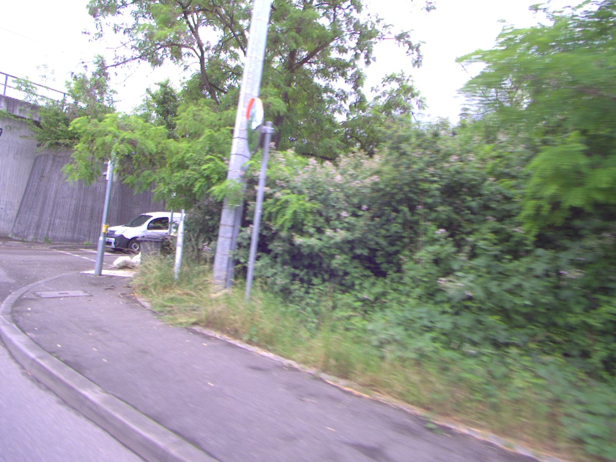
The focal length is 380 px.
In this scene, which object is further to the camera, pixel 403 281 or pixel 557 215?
pixel 403 281

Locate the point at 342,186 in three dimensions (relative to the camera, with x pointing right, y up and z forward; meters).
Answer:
(0.57, 0.72, 6.36)

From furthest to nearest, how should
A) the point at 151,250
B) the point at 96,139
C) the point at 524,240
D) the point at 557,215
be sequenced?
the point at 151,250 > the point at 96,139 > the point at 524,240 > the point at 557,215

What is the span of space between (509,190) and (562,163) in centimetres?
139

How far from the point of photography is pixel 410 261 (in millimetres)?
5805

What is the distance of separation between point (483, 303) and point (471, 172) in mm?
1707

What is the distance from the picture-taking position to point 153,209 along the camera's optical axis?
1921 cm

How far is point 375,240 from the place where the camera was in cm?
570

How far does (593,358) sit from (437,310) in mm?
1813

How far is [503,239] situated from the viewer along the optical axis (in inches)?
212

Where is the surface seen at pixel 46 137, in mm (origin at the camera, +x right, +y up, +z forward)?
(-11811, 4070, 17199)

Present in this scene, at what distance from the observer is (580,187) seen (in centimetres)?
383

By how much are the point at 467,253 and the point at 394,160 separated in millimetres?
2165

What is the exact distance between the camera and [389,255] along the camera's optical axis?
20.5 feet

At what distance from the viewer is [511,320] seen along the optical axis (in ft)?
15.2

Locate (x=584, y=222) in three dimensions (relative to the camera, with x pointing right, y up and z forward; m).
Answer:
(3.47, 0.10, 4.80)

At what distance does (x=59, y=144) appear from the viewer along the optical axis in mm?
17245

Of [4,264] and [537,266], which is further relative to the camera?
[4,264]

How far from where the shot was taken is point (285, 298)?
6.39 meters

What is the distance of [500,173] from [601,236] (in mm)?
1569

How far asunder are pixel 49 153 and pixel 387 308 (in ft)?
59.4

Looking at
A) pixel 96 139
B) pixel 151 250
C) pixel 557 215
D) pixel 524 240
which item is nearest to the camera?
pixel 557 215

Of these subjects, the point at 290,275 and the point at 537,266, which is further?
the point at 290,275
